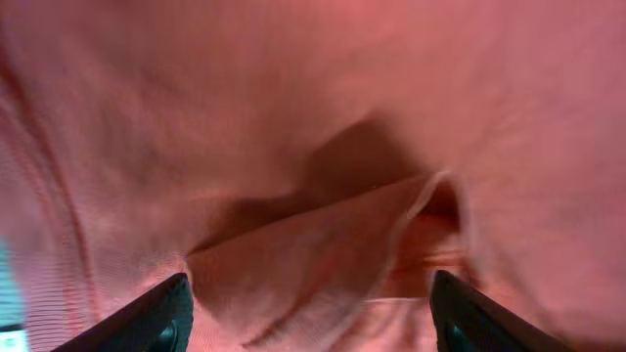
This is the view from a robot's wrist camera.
0.5 inches forward along the gripper axis — would that still leave it short of the shirt near 323,245? (Y/N)
Answer: Y.
